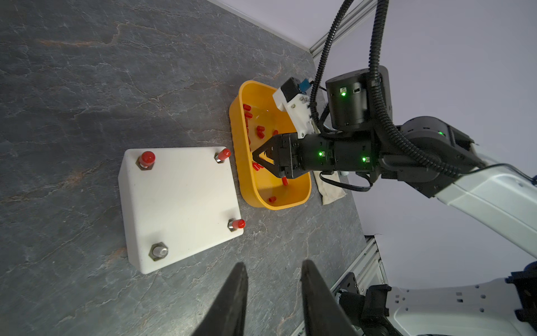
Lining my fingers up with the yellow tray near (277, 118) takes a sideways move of 0.016 meters to the right.
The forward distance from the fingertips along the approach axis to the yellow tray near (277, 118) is 0.418 meters.
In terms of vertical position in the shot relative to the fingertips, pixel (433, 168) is further up.
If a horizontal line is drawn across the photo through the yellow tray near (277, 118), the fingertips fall below it.
